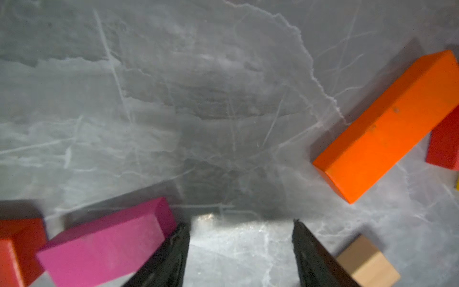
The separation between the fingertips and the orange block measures 102 mm.
